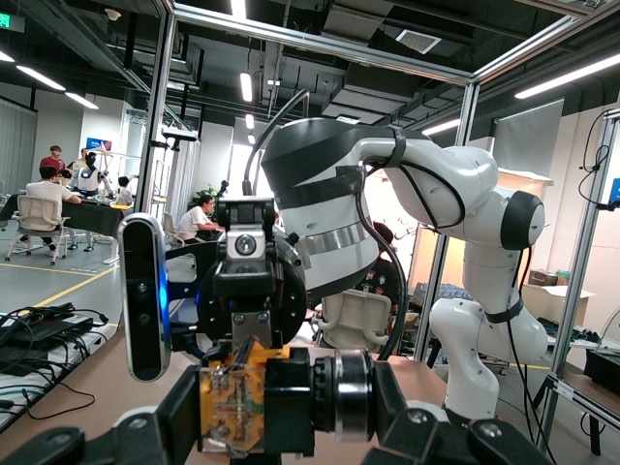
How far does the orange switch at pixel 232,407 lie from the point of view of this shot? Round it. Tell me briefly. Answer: Roughly 14 cm from the viewpoint.
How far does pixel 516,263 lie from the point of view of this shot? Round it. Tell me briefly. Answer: Roughly 74 cm from the viewpoint.
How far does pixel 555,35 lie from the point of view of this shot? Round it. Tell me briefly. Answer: Roughly 109 cm from the viewpoint.
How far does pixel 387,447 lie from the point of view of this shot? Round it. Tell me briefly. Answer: Roughly 9 cm from the viewpoint.
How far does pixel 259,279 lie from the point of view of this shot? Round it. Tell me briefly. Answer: Roughly 18 cm from the viewpoint.
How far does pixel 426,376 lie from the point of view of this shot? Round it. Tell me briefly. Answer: Roughly 143 cm from the viewpoint.
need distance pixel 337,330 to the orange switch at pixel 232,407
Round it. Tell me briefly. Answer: It's about 239 cm.
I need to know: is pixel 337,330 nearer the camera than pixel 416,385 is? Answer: No.
